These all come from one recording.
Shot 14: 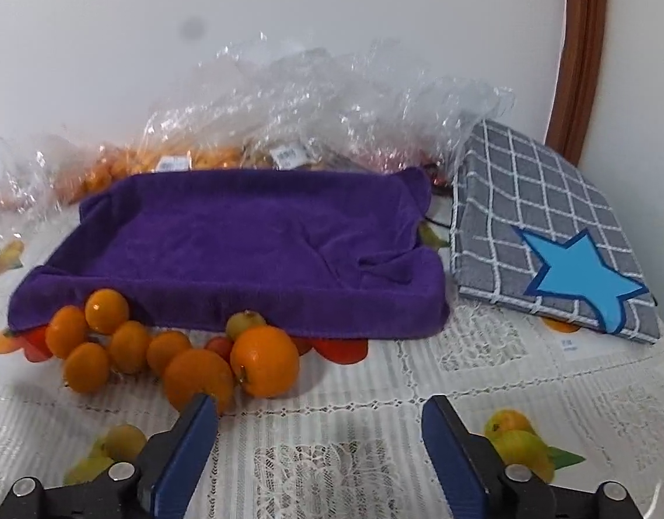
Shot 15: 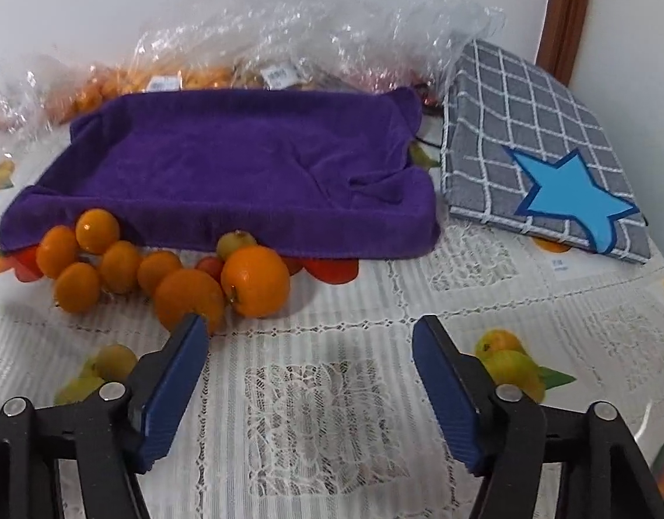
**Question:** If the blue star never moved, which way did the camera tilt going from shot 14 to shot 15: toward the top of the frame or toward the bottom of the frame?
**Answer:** toward the bottom of the frame

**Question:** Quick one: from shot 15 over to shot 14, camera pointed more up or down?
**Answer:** up

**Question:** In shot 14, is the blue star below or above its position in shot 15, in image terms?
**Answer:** below

